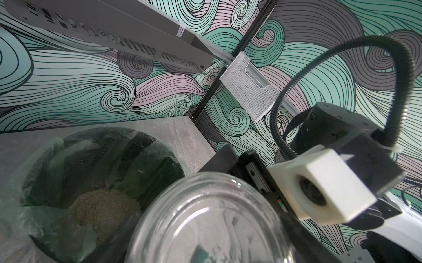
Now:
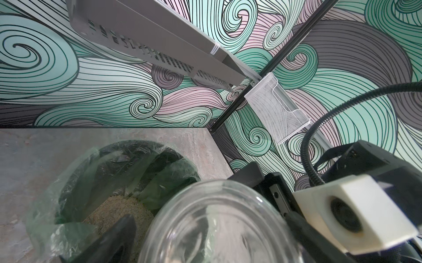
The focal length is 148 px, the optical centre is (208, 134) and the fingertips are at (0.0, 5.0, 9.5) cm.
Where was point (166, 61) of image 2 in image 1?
[127, 46]
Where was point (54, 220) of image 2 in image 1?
[19, 205]
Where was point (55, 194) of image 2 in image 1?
[17, 182]
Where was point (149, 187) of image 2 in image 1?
[128, 174]
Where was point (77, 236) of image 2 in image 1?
[48, 218]
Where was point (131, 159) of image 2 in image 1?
[102, 147]
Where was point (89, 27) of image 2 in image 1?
[30, 12]
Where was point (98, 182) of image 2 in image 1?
[69, 172]
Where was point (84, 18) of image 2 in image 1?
[22, 2]
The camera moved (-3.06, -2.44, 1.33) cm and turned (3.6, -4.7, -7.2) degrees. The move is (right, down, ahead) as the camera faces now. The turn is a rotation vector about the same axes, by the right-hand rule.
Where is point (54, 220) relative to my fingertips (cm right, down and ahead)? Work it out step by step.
Match in image 1: (19, 205)
Lens distortion: small
With the camera's turn undone = (19, 205) rotated by (-3.6, 4.7, 7.2) degrees = (37, 187)
Parallax in y = 187 - 220 = -33 px
Pixels from centre = 187 - 134 = 53 px
Depth = (focal length * move down - pixels from centre * move ahead) / parallax = (148 * (-2.44) - 53 * 1.33) / (-33) = (-361.12 - 70.49) / (-33) = -431.61 / (-33) = 13.1 cm
Right of the camera ~ -13.7 cm
Down from the camera ~ 7.2 cm
From the fingertips = (right, down, depth) - fingertips = (-13.7, 7.2, 13.1) - (0.0, 5.0, 9.5) = (-13.7, 2.2, 3.6) cm
Would the fingertips close on that exact spot? no
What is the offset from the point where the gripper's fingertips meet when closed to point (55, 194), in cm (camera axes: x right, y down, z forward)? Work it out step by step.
Match in image 1: (17, 182)
Lens distortion: small
With the camera's turn undone = (17, 182) rotated by (-3.6, 4.7, 7.2) degrees = (39, 165)
Parallax in y = 165 - 194 = -29 px
Pixels from centre = 165 - 134 = 31 px
Depth = (focal length * move down - pixels from centre * move ahead) / parallax = (148 * (-2.44) - 31 * 1.33) / (-29) = (-361.12 - 41.23) / (-29) = -402.35 / (-29) = 13.9 cm
Right of the camera ~ -14.4 cm
Down from the camera ~ 5.4 cm
From the fingertips = (right, down, depth) - fingertips = (-14.4, 5.4, 13.9) - (0.0, 5.0, 9.5) = (-14.4, 0.4, 4.4) cm
Would the fingertips close on that exact spot? no
